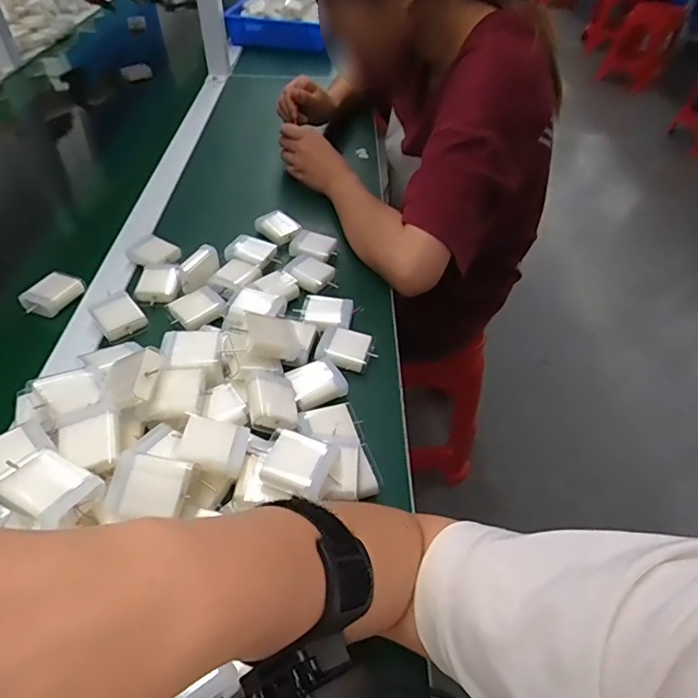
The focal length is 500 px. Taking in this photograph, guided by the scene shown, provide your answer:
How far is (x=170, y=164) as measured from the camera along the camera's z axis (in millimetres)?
756

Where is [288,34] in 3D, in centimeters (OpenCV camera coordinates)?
(-13.4, -69.1, 109.1)

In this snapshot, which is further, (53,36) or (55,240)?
(55,240)

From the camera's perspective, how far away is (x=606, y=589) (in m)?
0.208

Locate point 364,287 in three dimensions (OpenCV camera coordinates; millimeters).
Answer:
(18, -71, 569)

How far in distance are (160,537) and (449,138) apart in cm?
50.3

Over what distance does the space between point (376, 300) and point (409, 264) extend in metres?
0.054

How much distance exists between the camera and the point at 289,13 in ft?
3.658

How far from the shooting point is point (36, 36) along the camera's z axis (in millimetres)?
1145

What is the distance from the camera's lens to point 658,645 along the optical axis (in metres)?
0.180

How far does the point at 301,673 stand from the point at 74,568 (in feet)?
0.383

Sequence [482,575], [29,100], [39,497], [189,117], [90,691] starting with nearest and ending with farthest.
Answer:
[90,691]
[482,575]
[39,497]
[189,117]
[29,100]

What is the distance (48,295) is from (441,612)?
490 millimetres

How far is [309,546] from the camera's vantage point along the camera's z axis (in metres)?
0.202

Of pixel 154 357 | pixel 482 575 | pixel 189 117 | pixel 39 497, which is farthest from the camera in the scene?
pixel 189 117

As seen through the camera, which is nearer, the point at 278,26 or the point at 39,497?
the point at 39,497

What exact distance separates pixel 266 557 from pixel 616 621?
0.141 m

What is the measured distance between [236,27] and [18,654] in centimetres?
132.4

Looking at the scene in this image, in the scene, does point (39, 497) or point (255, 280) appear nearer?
point (39, 497)

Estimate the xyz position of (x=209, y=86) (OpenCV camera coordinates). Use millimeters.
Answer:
(-279, -527, 996)

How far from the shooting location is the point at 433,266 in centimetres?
54.0

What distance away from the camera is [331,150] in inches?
26.58

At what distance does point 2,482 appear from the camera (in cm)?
30.3
